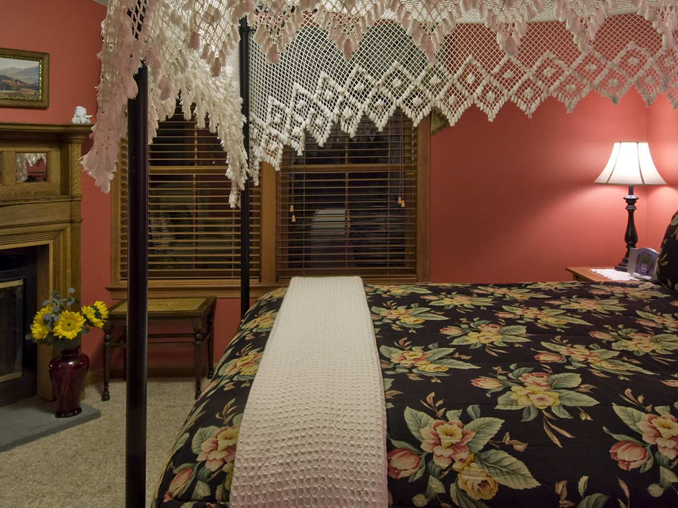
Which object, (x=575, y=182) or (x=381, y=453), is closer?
(x=381, y=453)

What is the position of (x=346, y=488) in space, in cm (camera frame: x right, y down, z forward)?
(1, 38, 111)

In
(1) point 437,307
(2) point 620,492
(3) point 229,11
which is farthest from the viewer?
(1) point 437,307

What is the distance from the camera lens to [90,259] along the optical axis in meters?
3.73

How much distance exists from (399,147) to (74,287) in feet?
6.39

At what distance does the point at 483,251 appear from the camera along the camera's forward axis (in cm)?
401

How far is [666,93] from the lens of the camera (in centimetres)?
284

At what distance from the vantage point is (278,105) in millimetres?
2836

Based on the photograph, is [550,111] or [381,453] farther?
[550,111]

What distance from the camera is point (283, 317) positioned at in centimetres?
194

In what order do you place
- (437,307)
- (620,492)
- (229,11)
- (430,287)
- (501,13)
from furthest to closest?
(430,287)
(437,307)
(501,13)
(229,11)
(620,492)

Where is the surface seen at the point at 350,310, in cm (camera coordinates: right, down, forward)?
(3, 17, 200)

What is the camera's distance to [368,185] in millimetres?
4002

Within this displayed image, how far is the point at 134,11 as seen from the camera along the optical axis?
1248 millimetres

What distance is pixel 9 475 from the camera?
8.55 ft

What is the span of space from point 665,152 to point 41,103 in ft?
10.6

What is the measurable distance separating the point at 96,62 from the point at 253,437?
9.83 feet

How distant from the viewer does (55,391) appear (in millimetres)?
3245

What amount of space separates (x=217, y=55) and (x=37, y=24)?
2.33 meters

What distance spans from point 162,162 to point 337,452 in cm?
313

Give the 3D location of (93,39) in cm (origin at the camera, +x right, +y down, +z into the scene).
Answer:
(-130, -114, 359)

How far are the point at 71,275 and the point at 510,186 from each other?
2444mm

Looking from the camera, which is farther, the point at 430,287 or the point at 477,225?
the point at 477,225
